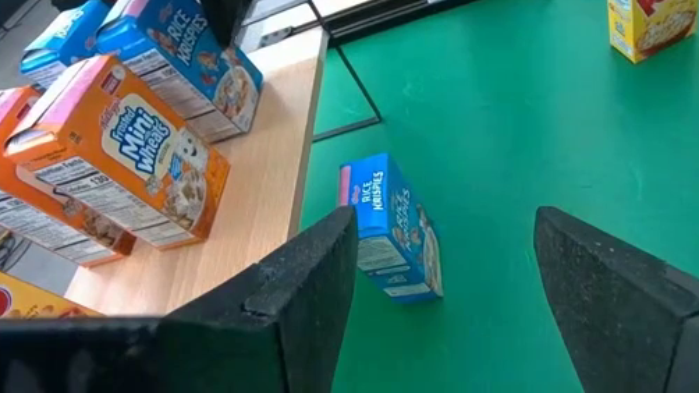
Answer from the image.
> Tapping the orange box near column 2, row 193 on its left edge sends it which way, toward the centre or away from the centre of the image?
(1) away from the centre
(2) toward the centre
2
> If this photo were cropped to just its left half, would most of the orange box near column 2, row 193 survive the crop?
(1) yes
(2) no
1
